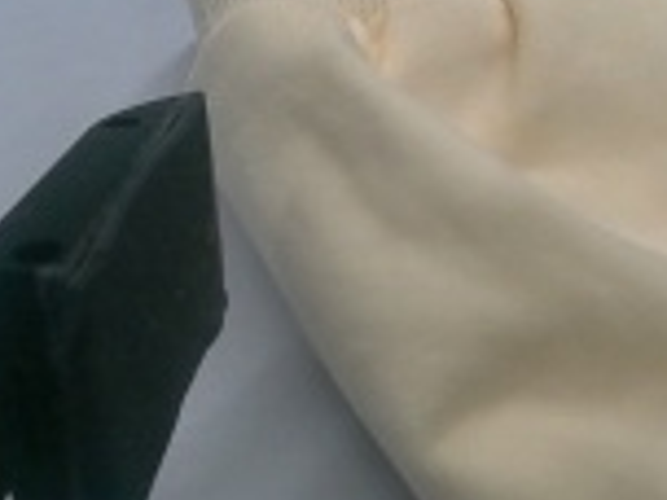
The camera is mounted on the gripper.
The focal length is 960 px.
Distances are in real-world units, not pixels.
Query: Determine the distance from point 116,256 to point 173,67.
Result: The direct distance between point 116,256 and point 173,67 works out to 100 mm.
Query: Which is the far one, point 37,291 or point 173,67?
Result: Between point 173,67 and point 37,291, the one that lies farther from the camera is point 173,67.
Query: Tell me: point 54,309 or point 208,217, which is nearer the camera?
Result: Between point 54,309 and point 208,217, the one more in the foreground is point 54,309.
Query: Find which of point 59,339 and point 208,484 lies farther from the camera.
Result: Looking at point 59,339 and point 208,484, the one further back is point 208,484.
